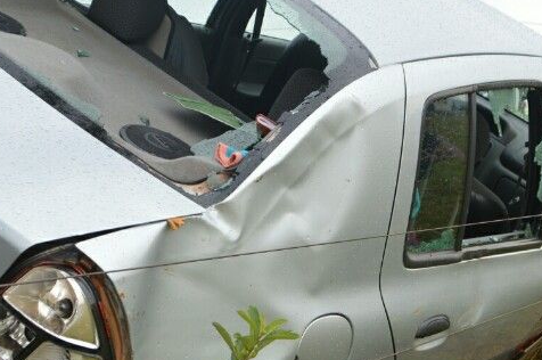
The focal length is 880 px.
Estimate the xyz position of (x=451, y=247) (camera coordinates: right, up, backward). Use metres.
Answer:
(0.52, -0.19, -2.51)

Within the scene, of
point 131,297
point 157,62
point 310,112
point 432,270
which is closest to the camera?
point 131,297

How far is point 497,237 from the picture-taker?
2.81 metres

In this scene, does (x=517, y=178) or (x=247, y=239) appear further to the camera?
(x=517, y=178)

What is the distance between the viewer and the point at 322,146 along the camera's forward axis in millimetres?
2000

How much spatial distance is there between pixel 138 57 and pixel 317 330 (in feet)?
4.41

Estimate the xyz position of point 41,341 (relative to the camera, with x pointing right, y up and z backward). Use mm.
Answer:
(-399, -281, -1537)

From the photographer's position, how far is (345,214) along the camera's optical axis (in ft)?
6.69

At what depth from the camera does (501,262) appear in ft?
9.17

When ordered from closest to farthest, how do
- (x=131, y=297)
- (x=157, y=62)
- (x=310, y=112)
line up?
(x=131, y=297)
(x=310, y=112)
(x=157, y=62)

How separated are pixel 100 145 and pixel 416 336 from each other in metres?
1.02

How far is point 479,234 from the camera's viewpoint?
8.90 ft

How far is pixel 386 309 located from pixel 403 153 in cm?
40

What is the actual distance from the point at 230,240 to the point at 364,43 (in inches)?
30.0

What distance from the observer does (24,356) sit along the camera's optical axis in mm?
1537

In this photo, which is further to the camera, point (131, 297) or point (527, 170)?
point (527, 170)

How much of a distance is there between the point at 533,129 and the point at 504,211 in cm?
32

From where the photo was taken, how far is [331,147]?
6.63 ft

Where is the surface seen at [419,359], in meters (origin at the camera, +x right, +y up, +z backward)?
(0.41, -0.50, -2.43)

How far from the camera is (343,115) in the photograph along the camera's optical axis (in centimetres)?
205

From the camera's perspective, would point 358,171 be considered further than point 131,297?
Yes

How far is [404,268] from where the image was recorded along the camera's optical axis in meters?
2.29

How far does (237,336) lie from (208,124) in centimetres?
112
